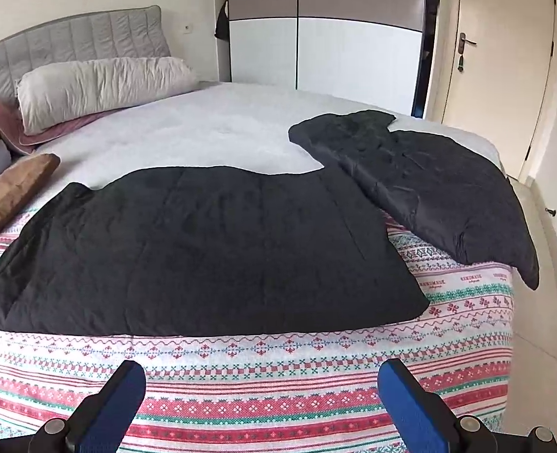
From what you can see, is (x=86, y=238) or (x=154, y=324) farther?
(x=86, y=238)

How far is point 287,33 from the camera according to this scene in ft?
6.47

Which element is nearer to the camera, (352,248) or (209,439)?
(209,439)

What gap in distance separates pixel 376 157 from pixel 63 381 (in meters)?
0.68

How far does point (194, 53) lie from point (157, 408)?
8.587 ft

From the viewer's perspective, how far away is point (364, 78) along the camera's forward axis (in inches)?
73.04

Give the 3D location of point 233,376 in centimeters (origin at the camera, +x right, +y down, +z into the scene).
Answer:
(-4.4, 14.9, 27.4)

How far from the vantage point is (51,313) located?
0.969 ft

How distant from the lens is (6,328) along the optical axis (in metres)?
0.27

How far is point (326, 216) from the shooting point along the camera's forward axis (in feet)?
1.44

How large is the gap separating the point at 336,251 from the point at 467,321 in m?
0.20

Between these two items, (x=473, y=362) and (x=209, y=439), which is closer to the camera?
(x=209, y=439)

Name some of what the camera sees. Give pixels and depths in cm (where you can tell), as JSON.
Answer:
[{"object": "wardrobe", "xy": [325, 24], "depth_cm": 177.9}, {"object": "large black quilted garment", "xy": [203, 248], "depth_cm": 38.8}, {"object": "patterned bedspread", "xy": [262, 419], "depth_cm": 23.7}, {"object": "door", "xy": [500, 53]}]

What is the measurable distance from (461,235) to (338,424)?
1.047ft

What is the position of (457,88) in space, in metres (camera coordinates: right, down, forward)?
(1.439, -1.186, 1.956)

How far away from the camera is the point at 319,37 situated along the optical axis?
6.105ft

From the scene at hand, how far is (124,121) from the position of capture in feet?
3.59

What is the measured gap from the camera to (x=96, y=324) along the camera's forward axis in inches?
11.37
